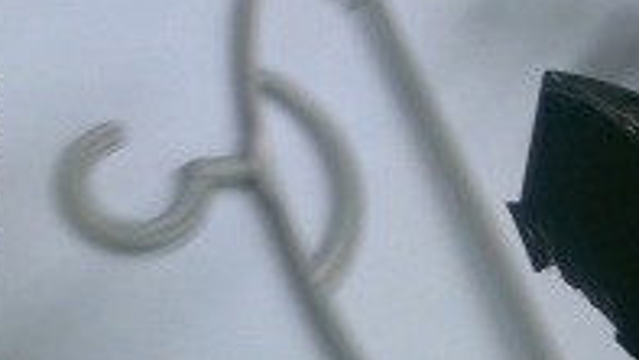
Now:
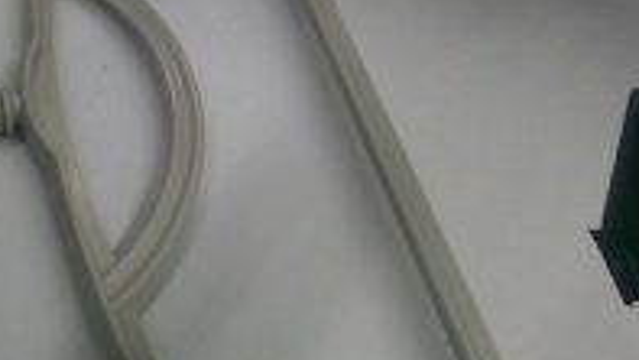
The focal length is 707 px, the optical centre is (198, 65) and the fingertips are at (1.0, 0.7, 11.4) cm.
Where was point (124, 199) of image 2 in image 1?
[317, 228]
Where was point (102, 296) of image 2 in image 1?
[311, 285]
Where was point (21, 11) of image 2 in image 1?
[240, 104]
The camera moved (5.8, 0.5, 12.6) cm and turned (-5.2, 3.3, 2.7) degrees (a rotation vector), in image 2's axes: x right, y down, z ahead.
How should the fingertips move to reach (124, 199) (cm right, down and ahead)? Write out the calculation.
Same point in image 1: (317, 228)
Lens distortion: small
Without the rotation = (317, 228) rotated by (5.2, -3.3, -2.7) degrees = (280, 156)
Parallax in x = 280 - 124 = 156 px
Pixels from centre = 280 - 198 = 82 px
Depth = (focal length × move right - pixels from centre × move ahead) / parallax = (707 × 5.8 - 82 × 12.6) / 156 = (4100.6 - 1033.2) / 156 = 3067.4 / 156 = 19.7 cm
Right of the camera = (x - centre x) × depth / focal length = (124 - 198) × 19.7 / 707 = -2.1 cm
Down from the camera = (y - centre y) × depth / focal length = (199 - 65) × 19.7 / 707 = 3.7 cm
Offset = (right, down, depth) - fingertips = (-2.1, 3.7, 19.7) - (1.0, 0.7, 11.4) = (-3.1, 3.0, 8.3) cm
Between the fingers? no
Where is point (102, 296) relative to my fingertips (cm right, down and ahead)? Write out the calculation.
Same point in image 1: (311, 285)
Lens distortion: small
Without the rotation = (311, 285) rotated by (5.2, -3.3, -2.7) degrees = (276, 211)
Parallax in x = 276 - 102 = 174 px
Pixels from centre = 276 - 198 = 78 px
Depth = (focal length × move right - pixels from centre × move ahead) / parallax = (707 × 5.8 - 78 × 12.6) / 174 = (4100.6 - 982.8) / 174 = 3117.8 / 174 = 17.9 cm
Right of the camera = (x - centre x) × depth / focal length = (102 - 198) × 17.9 / 707 = -2.4 cm
Down from the camera = (y - centre y) × depth / focal length = (296 - 65) × 17.9 / 707 = 5.8 cm
Offset = (right, down, depth) - fingertips = (-2.4, 5.8, 17.9) - (1.0, 0.7, 11.4) = (-3.4, 5.1, 6.5) cm
Between the fingers? no
